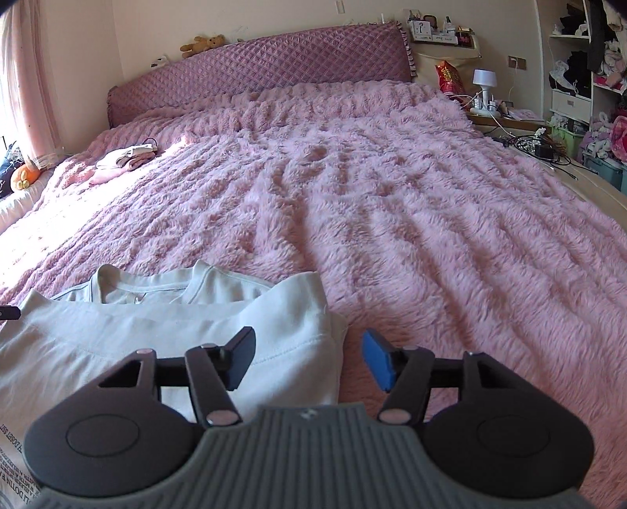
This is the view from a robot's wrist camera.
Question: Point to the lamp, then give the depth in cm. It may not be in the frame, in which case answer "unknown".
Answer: (484, 84), 84.7 cm

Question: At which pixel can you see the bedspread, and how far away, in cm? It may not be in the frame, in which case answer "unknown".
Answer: (392, 196), 42.0 cm

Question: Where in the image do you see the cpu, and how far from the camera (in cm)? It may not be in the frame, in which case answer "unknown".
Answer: unknown

